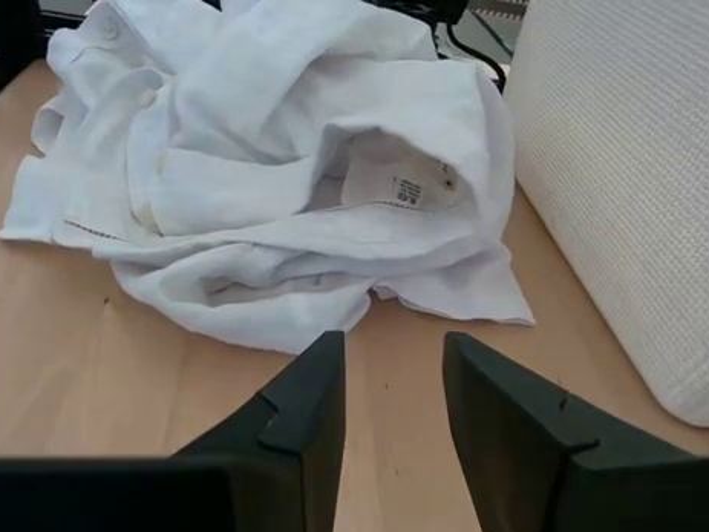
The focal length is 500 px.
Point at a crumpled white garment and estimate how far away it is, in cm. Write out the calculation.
Location: (273, 169)
Edges: (17, 177), (513, 177)
Size in the image = 513 - 17 = 496 px
Real size: about 29.8 cm
Distance from the camera = focal length * real size / size in the image = 500 * 29.8 / 496 = 30.0 cm
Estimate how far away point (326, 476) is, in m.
0.081
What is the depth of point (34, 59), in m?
0.462
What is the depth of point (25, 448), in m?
0.202
